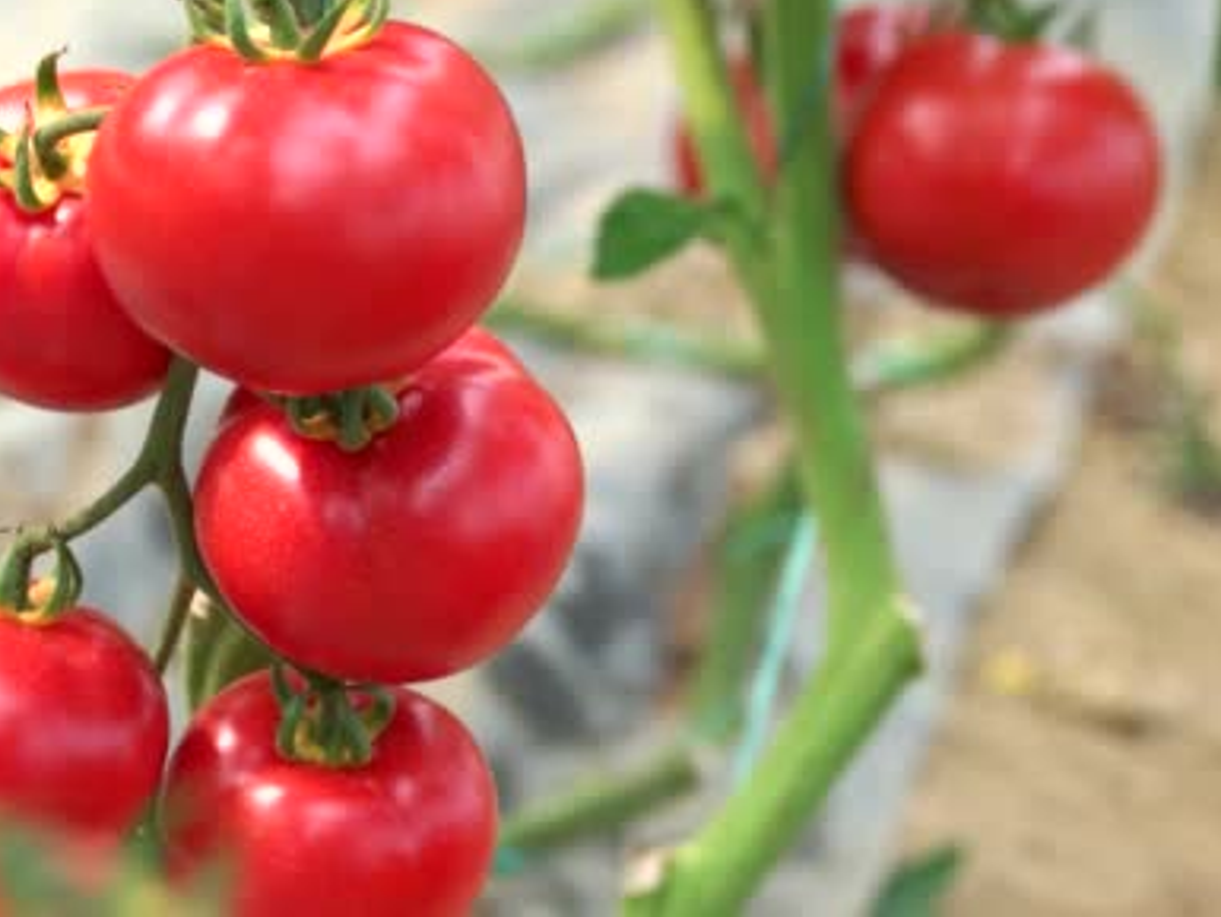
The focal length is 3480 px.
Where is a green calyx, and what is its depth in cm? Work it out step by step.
Pixel: (277, 14)
Edges: (188, 17), (388, 7)
Size in the image = √((388 − 188)² + (17 − 7)²) = 200 px
Physical size ≈ 3.4 cm
Distance = focal length × physical size / size in the image = 3480 × 3.4 / 200 = 59.2 cm
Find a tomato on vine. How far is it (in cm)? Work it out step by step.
Pixel: (312, 207)
Edges: (93, 230), (521, 182)
Size in the image = √((521 − 93)² + (230 − 182)²) = 431 px
Physical size ≈ 7.2 cm
Distance = focal length × physical size / size in the image = 3480 × 7.2 / 431 = 58.1 cm
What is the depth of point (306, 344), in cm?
58.4
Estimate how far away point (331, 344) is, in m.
0.584
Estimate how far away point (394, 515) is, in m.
0.632
